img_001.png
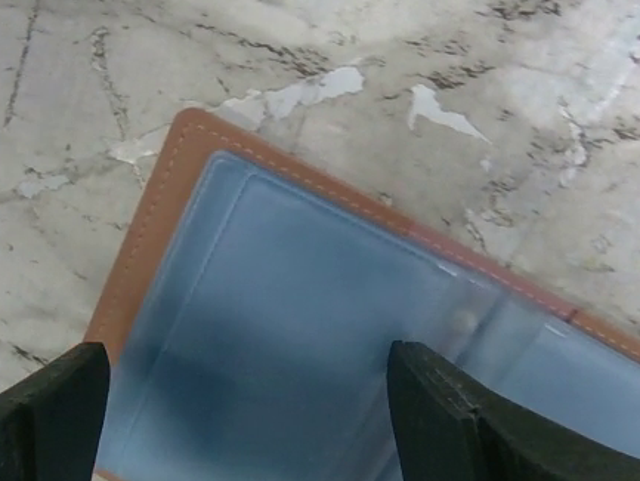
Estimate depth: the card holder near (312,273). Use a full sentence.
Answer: Along the camera's viewing axis, the card holder near (312,273) is 6.1in out.
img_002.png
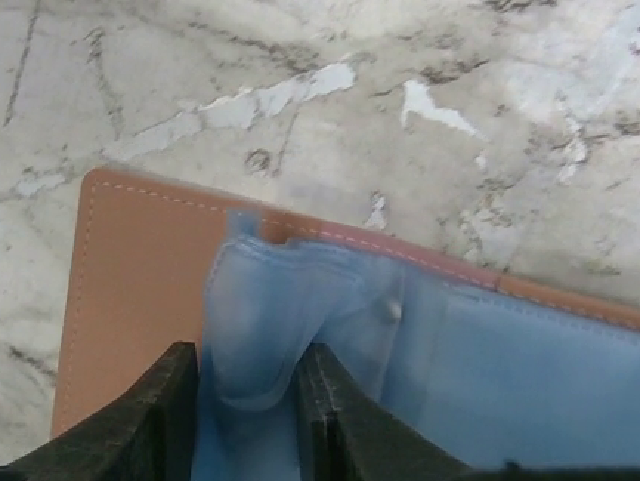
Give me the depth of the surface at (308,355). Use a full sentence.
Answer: The estimated depth of the surface at (308,355) from the camera is 5.2in.
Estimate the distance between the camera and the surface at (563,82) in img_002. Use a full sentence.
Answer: The surface at (563,82) in img_002 has a depth from the camera of 5.4in.
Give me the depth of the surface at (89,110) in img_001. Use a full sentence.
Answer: The distance from the camera to the surface at (89,110) in img_001 is 6.1in.
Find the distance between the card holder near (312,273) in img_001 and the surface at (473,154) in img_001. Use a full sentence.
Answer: The segment joining the card holder near (312,273) in img_001 and the surface at (473,154) in img_001 has a length of 1.8in.
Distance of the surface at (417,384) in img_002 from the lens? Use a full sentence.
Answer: The camera's distance to the surface at (417,384) in img_002 comes out to 5.9in.
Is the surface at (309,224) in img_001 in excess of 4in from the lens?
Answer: Yes
